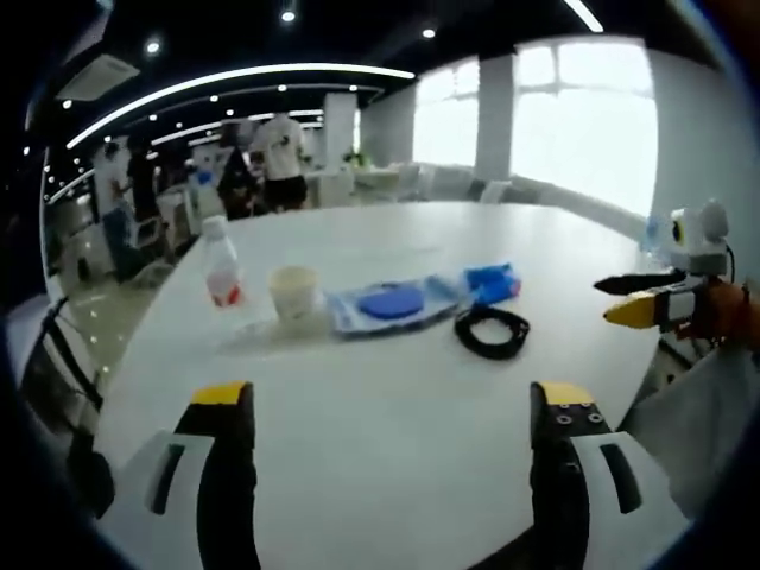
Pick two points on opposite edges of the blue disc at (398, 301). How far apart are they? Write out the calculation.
True span ≈ 10.6 cm
Edge pixels: (359, 310), (422, 297)
Span in the image = √((422 − 359)² + (310 − 297)²) = 64 px
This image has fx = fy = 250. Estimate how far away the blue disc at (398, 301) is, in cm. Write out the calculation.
Depth = focal length × true span ÷ span in the image = 250 × 10.6 ÷ 64 = 41.4 cm
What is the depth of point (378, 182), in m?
3.45
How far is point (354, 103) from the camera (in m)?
4.83
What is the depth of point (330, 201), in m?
3.04
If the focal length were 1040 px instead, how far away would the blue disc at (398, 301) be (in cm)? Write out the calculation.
Depth = focal length × true span ÷ span in the image = 1040 × 10.6 ÷ 64 = 172.2 cm
